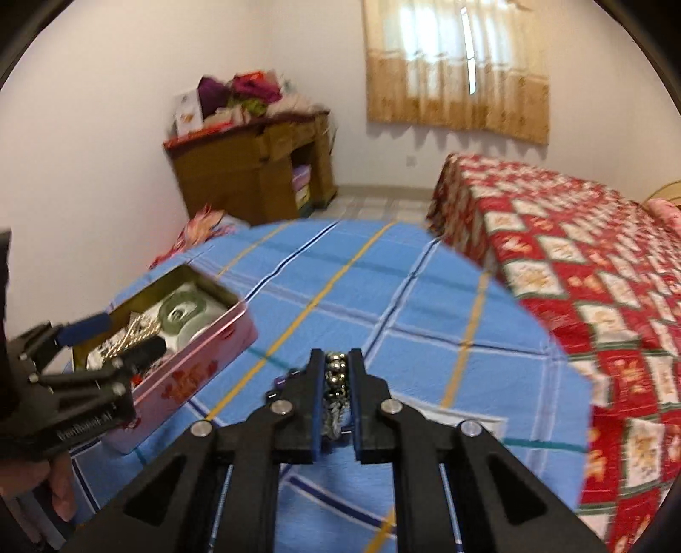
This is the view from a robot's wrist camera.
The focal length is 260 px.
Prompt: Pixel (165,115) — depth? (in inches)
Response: approximately 38.1 inches

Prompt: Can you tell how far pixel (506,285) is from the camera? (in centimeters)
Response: approximately 32.1 centimeters

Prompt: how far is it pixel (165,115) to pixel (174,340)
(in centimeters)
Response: approximately 144.7 centimeters

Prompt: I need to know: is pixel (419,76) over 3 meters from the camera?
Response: nope

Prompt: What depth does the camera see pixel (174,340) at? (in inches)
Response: approximately 10.0 inches

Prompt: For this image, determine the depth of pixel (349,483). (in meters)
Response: approximately 0.138 meters

